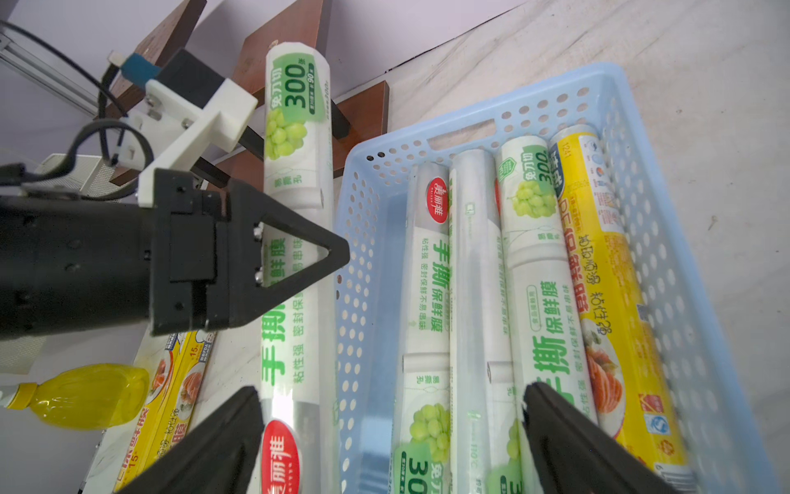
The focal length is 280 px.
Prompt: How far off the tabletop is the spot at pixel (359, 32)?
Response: ~0.077 metres

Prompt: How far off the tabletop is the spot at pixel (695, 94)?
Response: ~0.000 metres

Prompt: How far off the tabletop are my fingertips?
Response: ~0.182 metres

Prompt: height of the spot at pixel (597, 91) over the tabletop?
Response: ~0.067 metres

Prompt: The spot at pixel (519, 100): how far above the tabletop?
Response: ~0.079 metres

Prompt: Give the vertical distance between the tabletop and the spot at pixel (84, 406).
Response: ~0.062 metres

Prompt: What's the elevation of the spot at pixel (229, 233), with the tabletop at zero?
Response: ~0.208 metres

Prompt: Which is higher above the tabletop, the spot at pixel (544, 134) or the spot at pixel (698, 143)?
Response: The spot at pixel (544, 134)

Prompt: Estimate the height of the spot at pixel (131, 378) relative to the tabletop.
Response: ~0.017 metres

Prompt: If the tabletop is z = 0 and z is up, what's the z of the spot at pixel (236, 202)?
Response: ~0.211 metres

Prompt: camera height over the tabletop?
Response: ~0.278 metres

